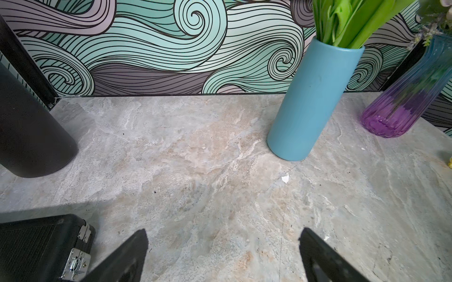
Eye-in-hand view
vertical end effector jog to the black case at pixel (38,242) in wrist frame = 3.4 in down.
left or right from the fingertips to the black case at pixel (38,242) = Left.
approach-axis distance from the gripper tips to the black case at pixel (38,242) = 2.0 in.
